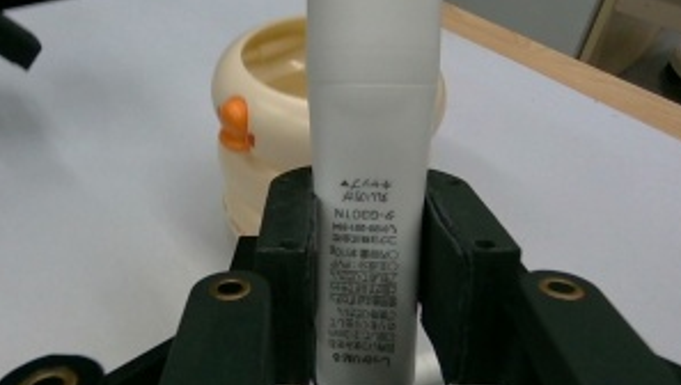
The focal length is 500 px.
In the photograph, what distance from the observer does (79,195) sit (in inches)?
10.84

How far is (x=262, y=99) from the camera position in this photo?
18.7cm

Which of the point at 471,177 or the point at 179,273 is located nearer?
the point at 179,273

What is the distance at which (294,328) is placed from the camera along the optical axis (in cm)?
7.9

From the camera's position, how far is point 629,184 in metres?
0.321

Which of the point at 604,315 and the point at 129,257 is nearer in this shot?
the point at 604,315

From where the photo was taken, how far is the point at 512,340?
2.97 inches

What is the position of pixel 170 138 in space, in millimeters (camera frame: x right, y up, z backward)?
(-111, 35, -319)

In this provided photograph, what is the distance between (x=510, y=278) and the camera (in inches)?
2.99

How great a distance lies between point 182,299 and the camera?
23.3 centimetres

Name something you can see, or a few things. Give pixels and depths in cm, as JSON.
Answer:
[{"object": "white squeeze tube", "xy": [374, 129], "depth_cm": 8.7}, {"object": "cream cup", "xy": [262, 120], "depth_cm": 18.6}]

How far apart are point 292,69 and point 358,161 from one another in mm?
173

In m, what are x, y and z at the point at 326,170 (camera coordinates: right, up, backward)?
(-0.003, 0.004, -0.090)

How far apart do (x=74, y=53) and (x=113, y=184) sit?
0.562 ft

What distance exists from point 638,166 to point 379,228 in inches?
12.22

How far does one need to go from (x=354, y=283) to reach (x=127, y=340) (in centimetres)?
16.4

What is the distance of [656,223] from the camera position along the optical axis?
0.296 metres

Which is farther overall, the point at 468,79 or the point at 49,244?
the point at 468,79
